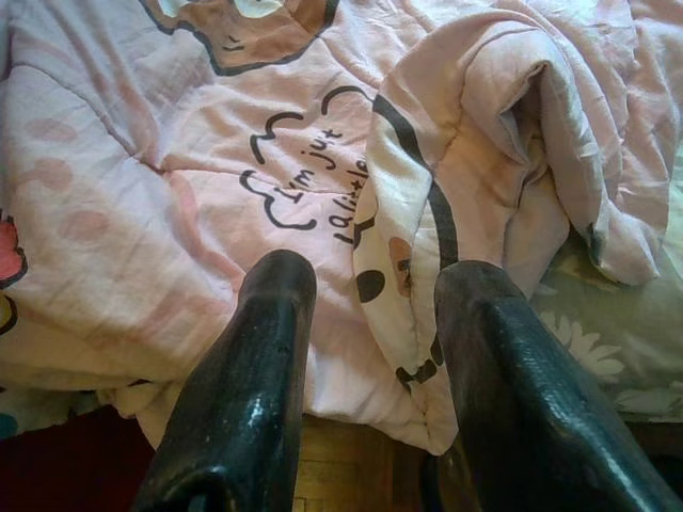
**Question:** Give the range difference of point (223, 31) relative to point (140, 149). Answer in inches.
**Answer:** 2.7 in more distance.

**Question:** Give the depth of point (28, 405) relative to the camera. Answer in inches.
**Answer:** Maybe 11.3 in.

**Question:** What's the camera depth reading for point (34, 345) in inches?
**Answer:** 9.1 in, roughly.

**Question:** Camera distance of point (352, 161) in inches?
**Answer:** 11.7 in.

